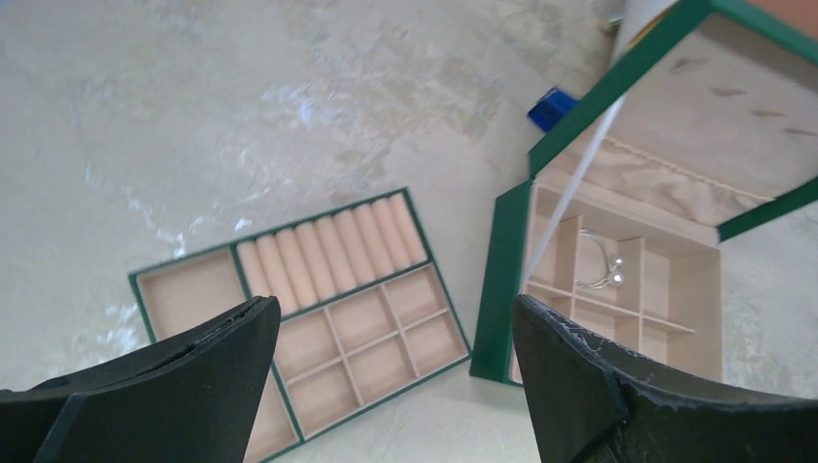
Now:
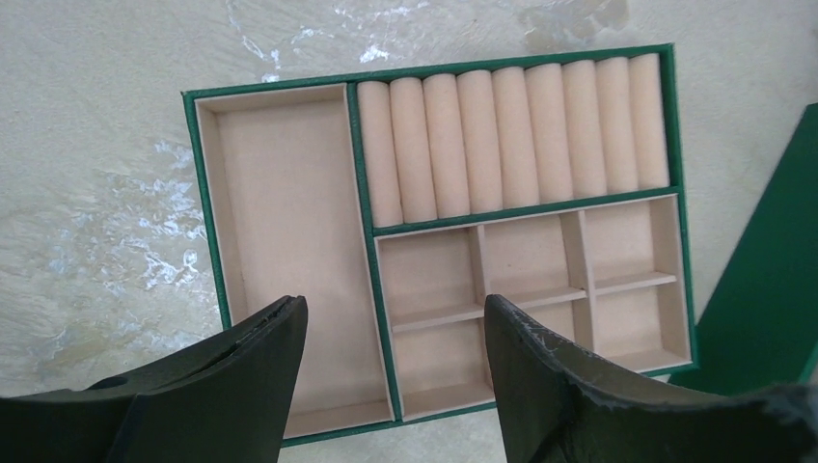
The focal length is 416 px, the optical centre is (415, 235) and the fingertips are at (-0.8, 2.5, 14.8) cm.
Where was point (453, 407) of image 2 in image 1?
[335, 421]
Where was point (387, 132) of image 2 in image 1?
[259, 268]
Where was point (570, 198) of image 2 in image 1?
[374, 279]
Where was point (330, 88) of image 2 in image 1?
[220, 250]
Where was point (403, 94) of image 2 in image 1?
[264, 245]
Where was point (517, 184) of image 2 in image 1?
[341, 279]
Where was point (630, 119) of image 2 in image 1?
[396, 229]
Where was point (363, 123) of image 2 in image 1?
[243, 267]
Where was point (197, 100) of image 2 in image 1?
[137, 275]
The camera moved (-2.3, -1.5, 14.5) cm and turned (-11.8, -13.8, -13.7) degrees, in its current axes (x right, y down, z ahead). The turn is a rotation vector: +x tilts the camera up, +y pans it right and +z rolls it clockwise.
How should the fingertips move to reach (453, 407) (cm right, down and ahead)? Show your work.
In image 1: (335, 421)
Lens distortion: small
With the camera's turn undone = (335, 421) rotated by (11.8, 13.8, 13.7) degrees = (409, 312)
Disparity in y = 312 - 407 = -95 px
Pixels from centre = 312 - 235 = 77 px
Depth = (focal length * move down - pixels from centre * move ahead) / disparity = (416 * (-1.5) - 77 * 14.5) / (-95) = (-624 - 1116.5) / (-95) = -1740.5 / (-95) = 18.3 cm
Right of the camera = (x - centre x) * depth / focal length = (453 - 415) * 18.3 / 416 = 1.7 cm
Down from the camera = (y - centre y) * depth / focal length = (407 - 235) * 18.3 / 416 = 7.6 cm
Offset = (right, down, depth) - fingertips = (1.7, 7.6, 18.3) - (-0.8, 2.5, 14.8) = (2.5, 5.1, 3.5) cm
If I closed now, would that point be between the fingertips? no
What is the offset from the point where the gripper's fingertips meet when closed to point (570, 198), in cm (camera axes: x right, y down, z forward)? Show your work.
In image 1: (374, 279)
Lens distortion: small
With the camera's turn undone = (374, 279) rotated by (11.8, 13.8, 13.7) degrees = (475, 194)
Disparity in x = 475 - 570 = -95 px
Pixels from centre = 475 - 415 = 60 px
Depth = (focal length * move right - pixels from centre * move ahead) / disparity = (416 * (-2.3) - 60 * 14.5) / (-95) = (-956.8 - 870) / (-95) = -1826.8 / (-95) = 19.2 cm
Right of the camera = (x - centre x) * depth / focal length = (570 - 415) * 19.2 / 416 = 7.2 cm
Down from the camera = (y - centre y) * depth / focal length = (198 - 235) * 19.2 / 416 = -1.7 cm
Offset = (right, down, depth) - fingertips = (7.2, -1.7, 19.2) - (-0.8, 2.5, 14.8) = (8.0, -4.2, 4.4) cm
If I closed now, would that point be between the fingertips? no
